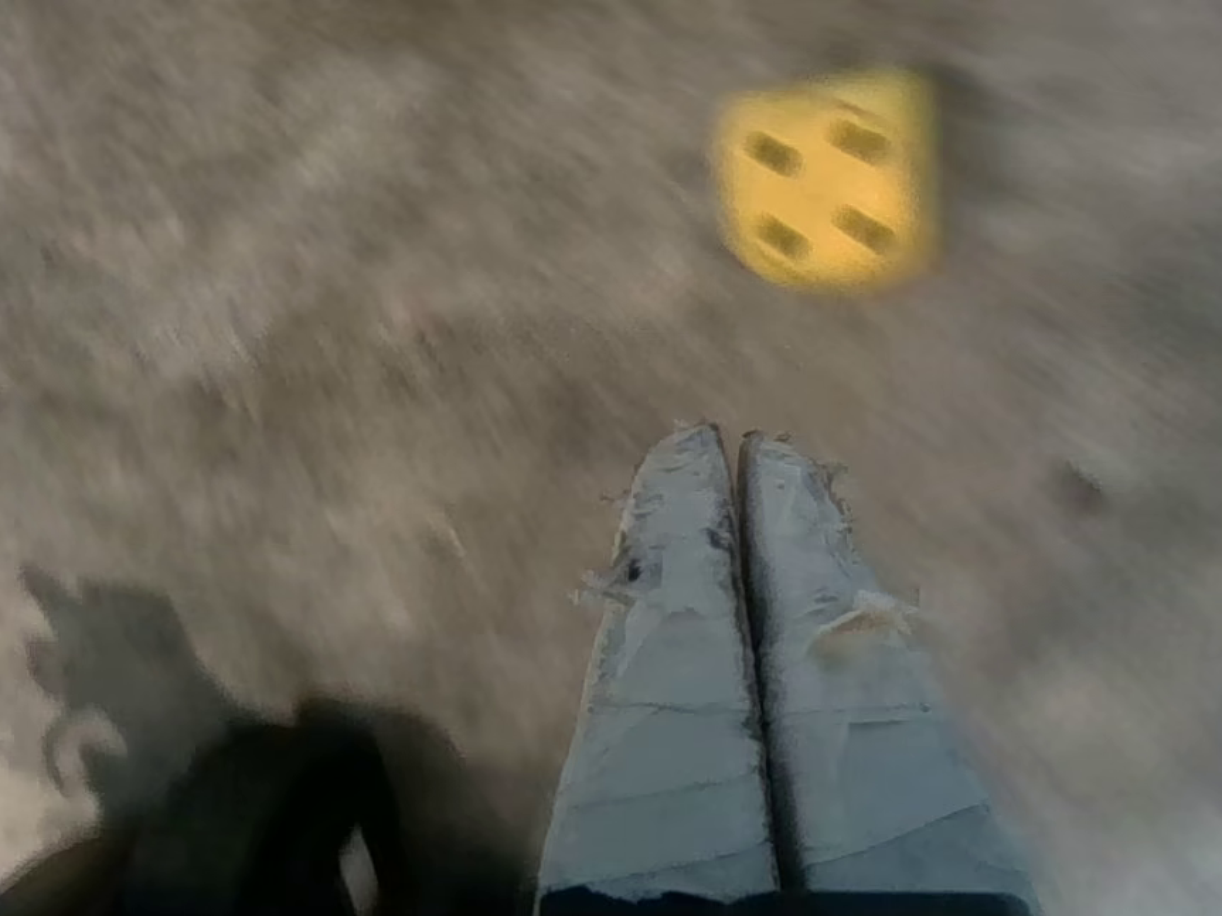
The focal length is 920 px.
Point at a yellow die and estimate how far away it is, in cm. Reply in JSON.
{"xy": [821, 139], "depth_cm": 23.5}
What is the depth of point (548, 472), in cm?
36.9
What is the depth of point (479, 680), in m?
0.439
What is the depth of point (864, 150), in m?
0.234
